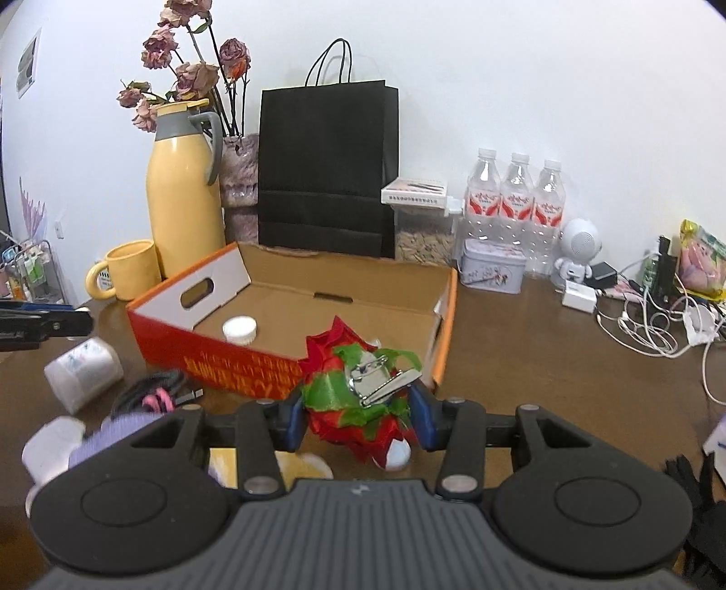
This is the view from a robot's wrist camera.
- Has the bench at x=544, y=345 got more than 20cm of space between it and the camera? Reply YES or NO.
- YES.
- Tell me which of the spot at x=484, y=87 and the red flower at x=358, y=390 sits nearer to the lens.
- The red flower at x=358, y=390.
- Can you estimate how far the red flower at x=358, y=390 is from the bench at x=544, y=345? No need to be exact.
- Approximately 36cm.
